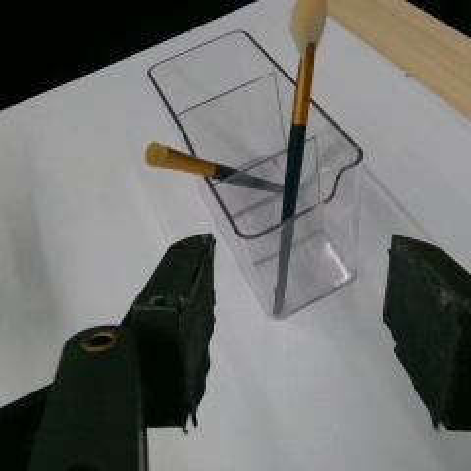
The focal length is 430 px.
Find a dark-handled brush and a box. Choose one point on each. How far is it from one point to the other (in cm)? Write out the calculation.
Dark-handled brush: pixel (295, 148), depth ≈ 20.9 cm
Box: pixel (305, 258), depth ≈ 21.2 cm
Offset across the image ≈ 5.4 cm
Depth offset = 21.2 - 20.9 = 0.3 cm
Total distance = √(offset across the image² + depth offset²) = √(5.4² + 0.3²) = 5.4 cm
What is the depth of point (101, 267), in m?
0.296
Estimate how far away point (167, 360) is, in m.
0.072
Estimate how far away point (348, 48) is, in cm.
39.4
